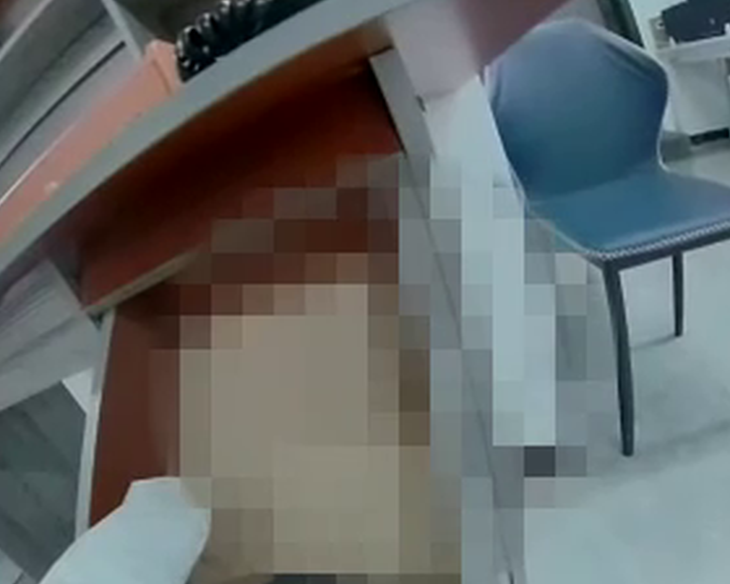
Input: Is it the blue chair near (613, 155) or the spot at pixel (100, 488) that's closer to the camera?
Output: the spot at pixel (100, 488)
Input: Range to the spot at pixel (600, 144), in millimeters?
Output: 883 mm
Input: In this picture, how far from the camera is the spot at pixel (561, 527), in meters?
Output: 0.61 m
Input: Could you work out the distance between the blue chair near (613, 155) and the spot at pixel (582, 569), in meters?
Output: 0.89 m
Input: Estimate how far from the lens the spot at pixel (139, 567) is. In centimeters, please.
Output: 10 cm
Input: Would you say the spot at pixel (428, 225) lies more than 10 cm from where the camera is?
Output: yes
